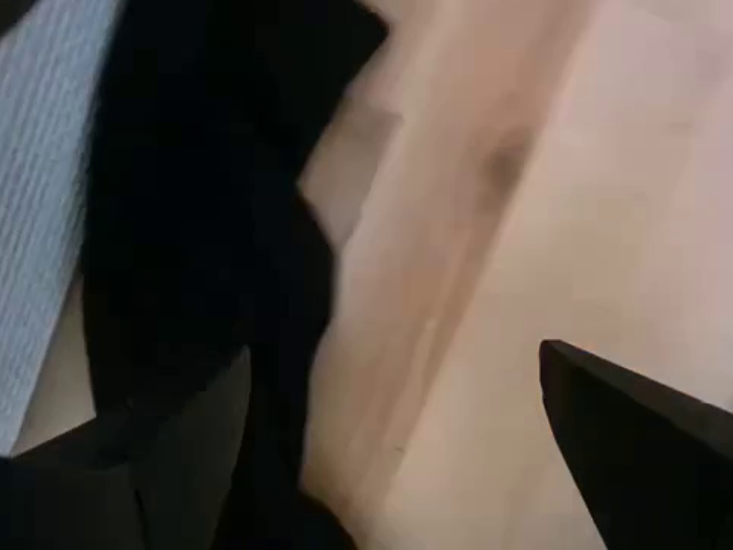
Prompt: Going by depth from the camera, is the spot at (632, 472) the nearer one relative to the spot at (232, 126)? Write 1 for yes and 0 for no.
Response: 1

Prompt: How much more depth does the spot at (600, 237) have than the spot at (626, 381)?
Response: The spot at (600, 237) is 7.9 centimetres farther back.

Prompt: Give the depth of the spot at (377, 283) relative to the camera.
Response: I'd say 16.7 centimetres.

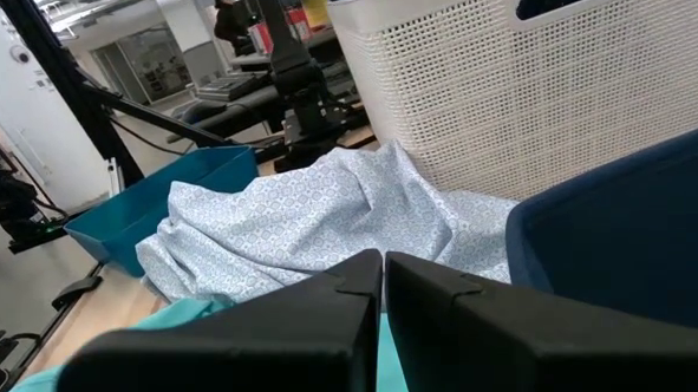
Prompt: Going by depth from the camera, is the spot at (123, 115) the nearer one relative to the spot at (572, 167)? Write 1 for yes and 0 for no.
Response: 0

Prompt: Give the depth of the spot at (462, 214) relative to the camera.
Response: I'd say 25.2 centimetres.

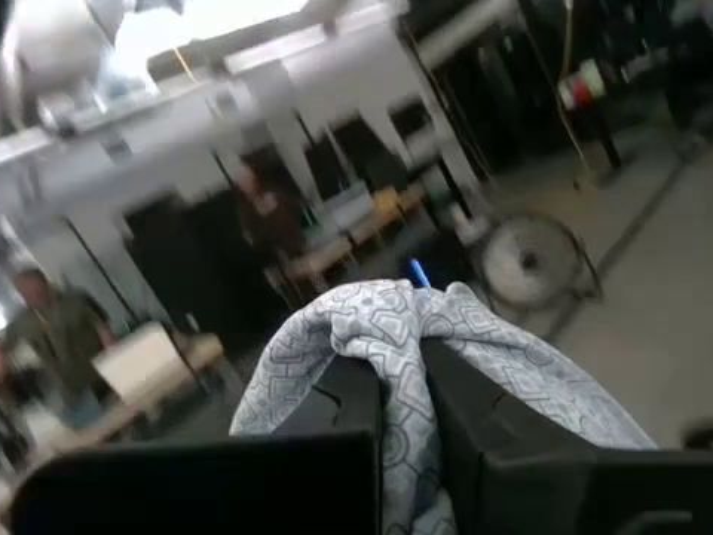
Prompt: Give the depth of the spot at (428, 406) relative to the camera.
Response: I'd say 8.0 centimetres.

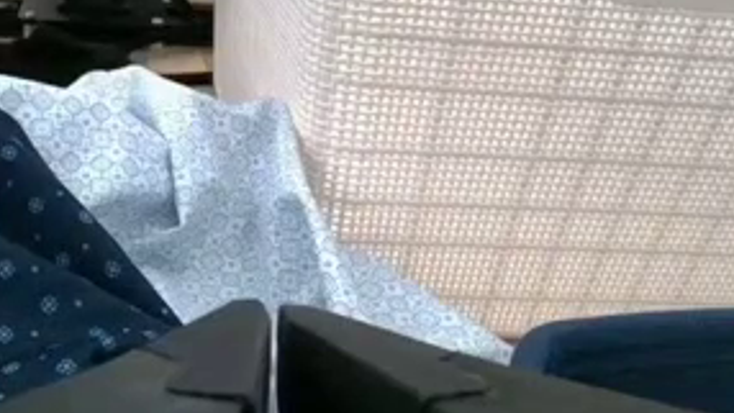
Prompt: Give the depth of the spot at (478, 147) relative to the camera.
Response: I'd say 31.2 centimetres.

